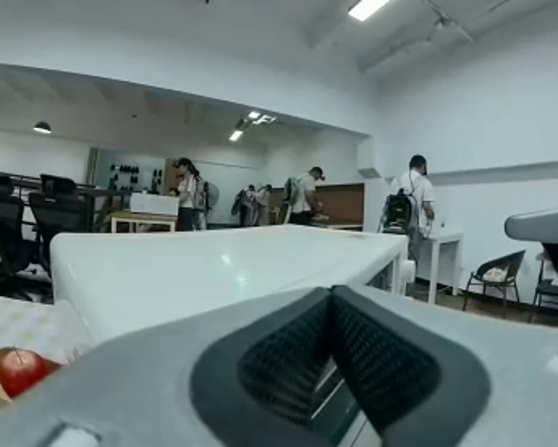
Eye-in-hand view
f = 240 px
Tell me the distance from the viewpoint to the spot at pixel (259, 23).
The range from the camera to the spot at pixel (259, 23) is 253.1 cm.

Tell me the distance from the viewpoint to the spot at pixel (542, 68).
The range from the camera to the spot at pixel (542, 68) is 116.2 cm.

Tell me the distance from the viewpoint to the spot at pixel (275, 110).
The range from the camera to the spot at pixel (275, 110) is 283.3 cm.

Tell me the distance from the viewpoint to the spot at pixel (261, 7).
The range from the camera to the spot at pixel (261, 7) is 235.9 cm.

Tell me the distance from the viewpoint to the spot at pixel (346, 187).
The range from the camera to the spot at pixel (346, 187) is 438.7 cm.

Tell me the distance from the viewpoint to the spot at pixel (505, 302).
The range from the camera to the spot at pixel (505, 302) is 161.5 cm.

